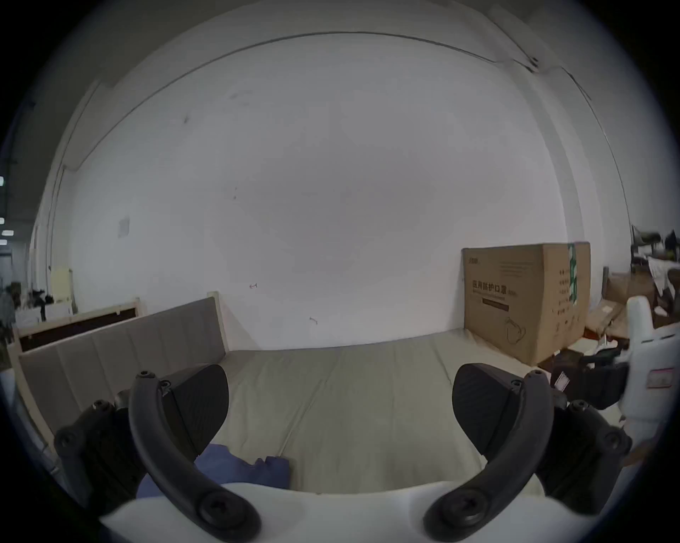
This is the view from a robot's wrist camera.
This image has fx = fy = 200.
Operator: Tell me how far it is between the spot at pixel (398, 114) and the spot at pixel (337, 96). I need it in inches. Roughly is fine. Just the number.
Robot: 17
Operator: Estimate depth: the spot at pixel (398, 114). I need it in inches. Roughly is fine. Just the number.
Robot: 40
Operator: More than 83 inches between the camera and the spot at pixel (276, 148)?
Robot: no
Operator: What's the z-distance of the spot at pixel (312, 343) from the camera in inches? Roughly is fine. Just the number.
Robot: 44
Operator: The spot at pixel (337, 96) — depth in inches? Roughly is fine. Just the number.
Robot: 40
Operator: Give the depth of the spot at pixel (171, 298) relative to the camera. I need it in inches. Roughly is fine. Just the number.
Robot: 43
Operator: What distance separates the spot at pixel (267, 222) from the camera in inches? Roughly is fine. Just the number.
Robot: 43
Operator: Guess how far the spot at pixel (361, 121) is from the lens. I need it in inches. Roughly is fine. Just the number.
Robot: 40
